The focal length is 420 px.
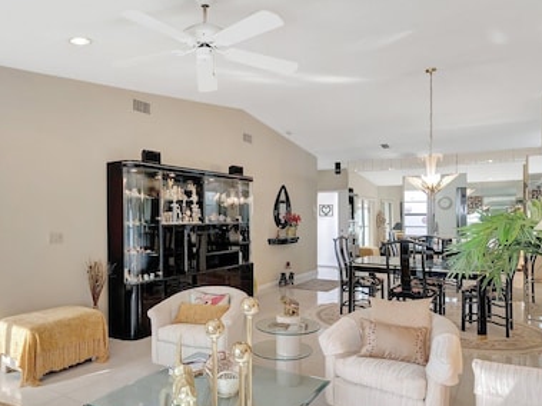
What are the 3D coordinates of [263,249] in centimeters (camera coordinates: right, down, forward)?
(-15, 86, 764)

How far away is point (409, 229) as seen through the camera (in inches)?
509

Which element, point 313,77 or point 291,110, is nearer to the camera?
point 313,77

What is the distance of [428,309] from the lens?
117 inches

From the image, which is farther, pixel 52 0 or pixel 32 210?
pixel 32 210

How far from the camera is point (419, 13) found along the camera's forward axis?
3.29 metres

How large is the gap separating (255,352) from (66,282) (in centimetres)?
241

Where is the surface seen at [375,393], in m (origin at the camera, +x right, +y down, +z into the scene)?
(0.65, 1.20, 2.64)

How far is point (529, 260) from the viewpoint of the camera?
644cm

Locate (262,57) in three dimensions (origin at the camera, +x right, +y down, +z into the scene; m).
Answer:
(-0.07, -1.04, 3.08)

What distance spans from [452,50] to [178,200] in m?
3.54

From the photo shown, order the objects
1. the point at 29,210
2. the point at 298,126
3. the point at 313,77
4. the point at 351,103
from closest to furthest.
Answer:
the point at 29,210
the point at 313,77
the point at 351,103
the point at 298,126

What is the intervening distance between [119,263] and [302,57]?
118 inches

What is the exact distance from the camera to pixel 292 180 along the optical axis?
8.62m

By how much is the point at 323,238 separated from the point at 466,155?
396 cm

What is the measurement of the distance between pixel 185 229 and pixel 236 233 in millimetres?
1192

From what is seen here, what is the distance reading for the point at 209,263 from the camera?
6.07m

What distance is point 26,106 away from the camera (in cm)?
407

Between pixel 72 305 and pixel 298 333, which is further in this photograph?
pixel 72 305

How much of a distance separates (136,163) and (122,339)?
80.0 inches

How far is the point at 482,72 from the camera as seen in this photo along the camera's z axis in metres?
4.84

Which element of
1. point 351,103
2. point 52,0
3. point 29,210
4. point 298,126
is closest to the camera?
point 52,0

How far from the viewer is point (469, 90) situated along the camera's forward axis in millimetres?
5502
